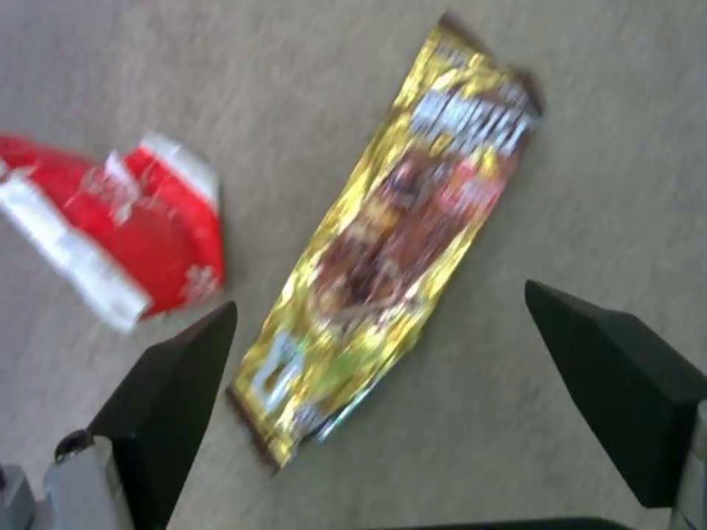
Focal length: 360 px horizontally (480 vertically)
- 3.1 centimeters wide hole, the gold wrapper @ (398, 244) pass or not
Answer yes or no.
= No.
